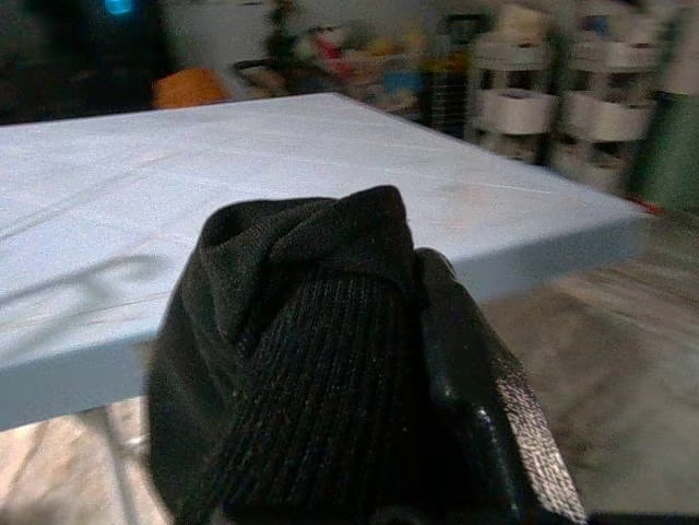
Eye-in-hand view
| pixel (326, 206) z distance from camera | 8.2 centimetres. |
| pixel (386, 240) z distance from camera | 8.0 centimetres. |
| pixel (331, 244) z distance from camera | 7.7 centimetres. |
| pixel (673, 467) z distance from camera | 91.2 centimetres. |
| pixel (664, 466) z distance from camera | 91.2 centimetres. |
